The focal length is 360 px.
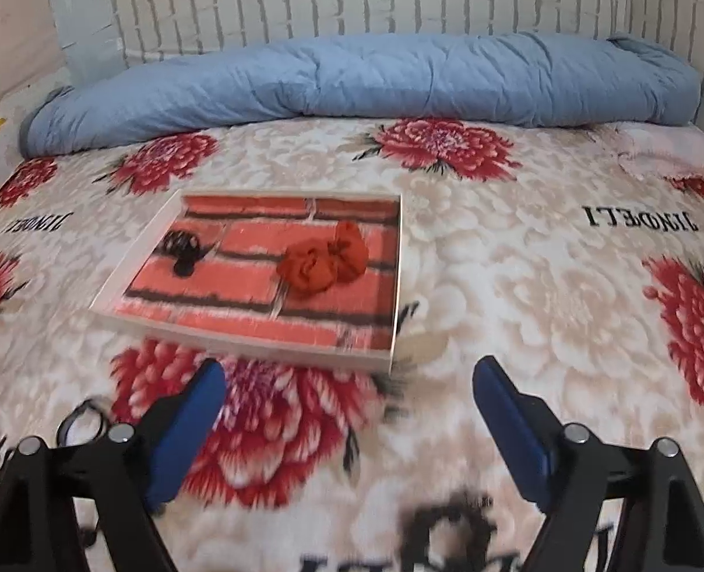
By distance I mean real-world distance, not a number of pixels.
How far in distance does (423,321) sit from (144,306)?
0.31 metres

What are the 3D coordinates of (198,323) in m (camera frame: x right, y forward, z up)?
(-0.162, 0.354, -0.042)

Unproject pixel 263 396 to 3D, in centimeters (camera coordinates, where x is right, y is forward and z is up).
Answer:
(-7.8, 30.1, -9.8)

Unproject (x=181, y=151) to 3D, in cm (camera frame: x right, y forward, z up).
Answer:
(-36.2, 66.1, 28.0)

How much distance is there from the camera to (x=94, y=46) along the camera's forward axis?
0.86 metres

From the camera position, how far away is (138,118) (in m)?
0.70

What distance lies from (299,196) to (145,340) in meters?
0.27

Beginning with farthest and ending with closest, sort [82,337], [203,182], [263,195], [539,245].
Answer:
[203,182]
[263,195]
[539,245]
[82,337]

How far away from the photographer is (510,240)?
0.41m

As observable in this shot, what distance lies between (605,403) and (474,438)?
0.440 ft

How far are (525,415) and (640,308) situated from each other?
38.2 centimetres

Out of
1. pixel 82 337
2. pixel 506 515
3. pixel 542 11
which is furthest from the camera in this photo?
pixel 542 11

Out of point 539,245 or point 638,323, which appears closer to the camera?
point 638,323

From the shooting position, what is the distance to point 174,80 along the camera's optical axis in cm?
71.1

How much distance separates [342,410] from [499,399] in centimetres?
21.6

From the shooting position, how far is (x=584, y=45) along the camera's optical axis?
588mm

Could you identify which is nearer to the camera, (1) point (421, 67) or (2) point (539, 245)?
(2) point (539, 245)

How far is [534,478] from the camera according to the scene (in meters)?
0.07

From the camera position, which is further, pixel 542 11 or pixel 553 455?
pixel 542 11

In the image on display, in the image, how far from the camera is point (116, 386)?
11.75 inches

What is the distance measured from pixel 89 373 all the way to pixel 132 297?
0.369 ft

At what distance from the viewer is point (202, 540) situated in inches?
8.13

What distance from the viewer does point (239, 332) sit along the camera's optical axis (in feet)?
1.14
